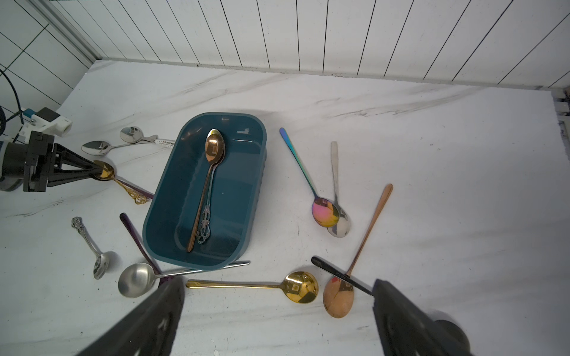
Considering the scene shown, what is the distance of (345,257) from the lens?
30.6 centimetres

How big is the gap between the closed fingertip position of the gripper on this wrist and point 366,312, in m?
0.251

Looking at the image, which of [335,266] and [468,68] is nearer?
[335,266]

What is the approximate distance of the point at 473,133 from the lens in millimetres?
350

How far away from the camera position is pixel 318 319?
0.924ft

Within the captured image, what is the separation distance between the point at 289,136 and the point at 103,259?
39.7 cm

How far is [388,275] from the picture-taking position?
0.288m

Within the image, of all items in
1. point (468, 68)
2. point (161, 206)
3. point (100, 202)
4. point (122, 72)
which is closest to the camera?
point (161, 206)

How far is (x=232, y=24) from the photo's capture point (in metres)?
0.441

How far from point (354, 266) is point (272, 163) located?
0.706 ft

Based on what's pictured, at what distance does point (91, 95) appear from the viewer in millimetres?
560

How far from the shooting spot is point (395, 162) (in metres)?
0.350

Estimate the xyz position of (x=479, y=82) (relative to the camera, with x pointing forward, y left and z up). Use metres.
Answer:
(0.388, -0.395, 0.174)

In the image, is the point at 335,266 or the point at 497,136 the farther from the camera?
the point at 497,136

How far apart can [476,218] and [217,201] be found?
417 millimetres

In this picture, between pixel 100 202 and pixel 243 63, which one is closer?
pixel 100 202

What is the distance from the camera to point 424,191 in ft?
1.063

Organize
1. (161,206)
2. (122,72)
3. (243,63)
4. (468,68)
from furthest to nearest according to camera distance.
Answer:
1. (122,72)
2. (243,63)
3. (468,68)
4. (161,206)

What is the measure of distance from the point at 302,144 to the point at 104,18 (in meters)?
0.605

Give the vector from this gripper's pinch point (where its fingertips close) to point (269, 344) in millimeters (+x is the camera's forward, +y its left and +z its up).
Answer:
(184, 11, -167)

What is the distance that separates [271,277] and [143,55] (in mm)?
668

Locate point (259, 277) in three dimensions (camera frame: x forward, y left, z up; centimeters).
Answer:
(31.4, 2.7, -14.6)

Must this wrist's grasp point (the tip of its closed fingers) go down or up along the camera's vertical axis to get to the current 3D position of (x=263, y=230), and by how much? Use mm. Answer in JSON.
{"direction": "down", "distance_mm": 32}

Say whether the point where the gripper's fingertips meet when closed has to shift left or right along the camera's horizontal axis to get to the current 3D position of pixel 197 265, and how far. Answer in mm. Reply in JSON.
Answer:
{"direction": "left", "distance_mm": 109}

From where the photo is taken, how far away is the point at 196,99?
0.487 meters

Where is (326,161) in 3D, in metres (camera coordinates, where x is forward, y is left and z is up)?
(0.371, -0.092, 0.029)

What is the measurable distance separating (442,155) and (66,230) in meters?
0.727
